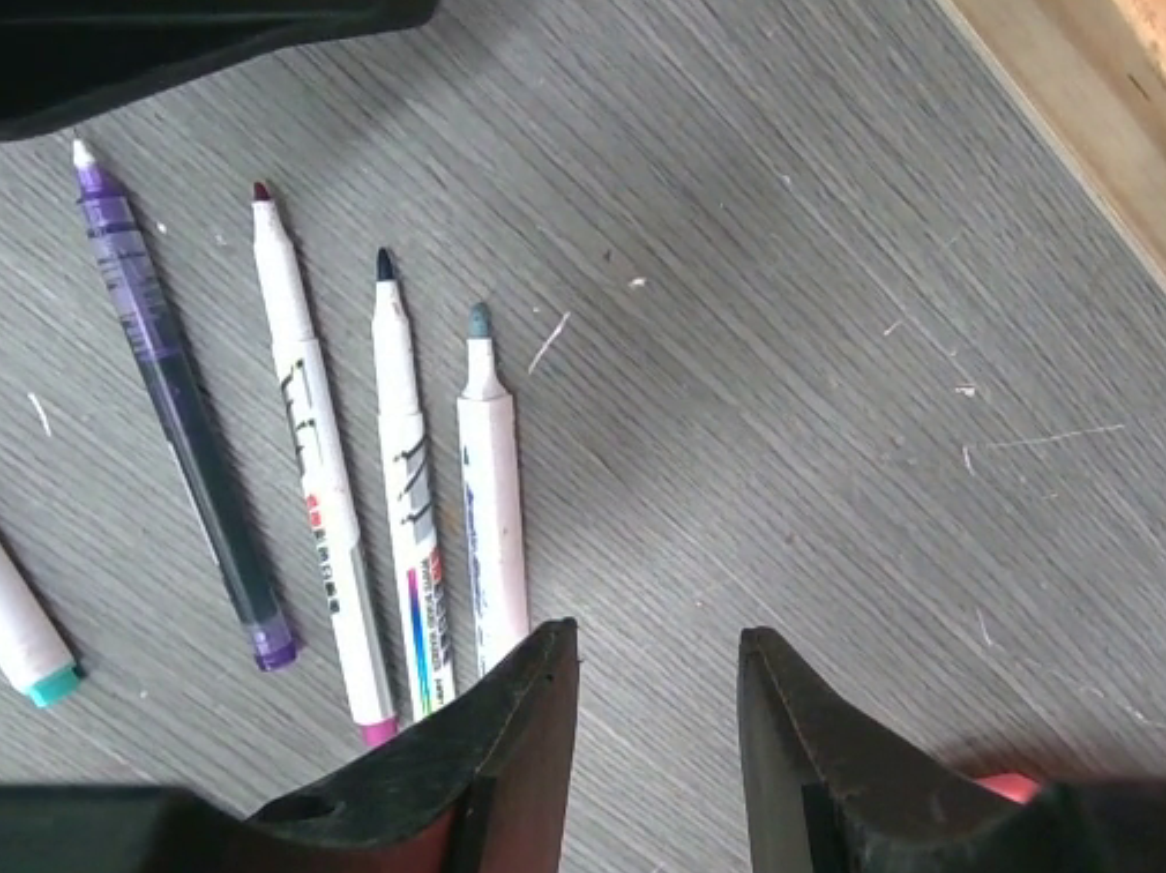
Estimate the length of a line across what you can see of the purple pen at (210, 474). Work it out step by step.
Real size ≈ 12.0 cm
Edge pixels: (79, 140), (284, 663)
Apparent size = sqrt((284 - 79)^2 + (663 - 140)^2) = 562 px
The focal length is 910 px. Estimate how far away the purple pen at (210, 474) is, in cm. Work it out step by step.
Depth = focal length * real size / apparent size = 910 * 12.0 / 562 = 19.4 cm
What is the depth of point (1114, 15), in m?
0.161
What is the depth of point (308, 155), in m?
0.194
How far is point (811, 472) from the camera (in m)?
0.229
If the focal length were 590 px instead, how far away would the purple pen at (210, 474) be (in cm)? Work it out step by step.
Depth = focal length * real size / apparent size = 590 * 12.0 / 562 = 12.6 cm
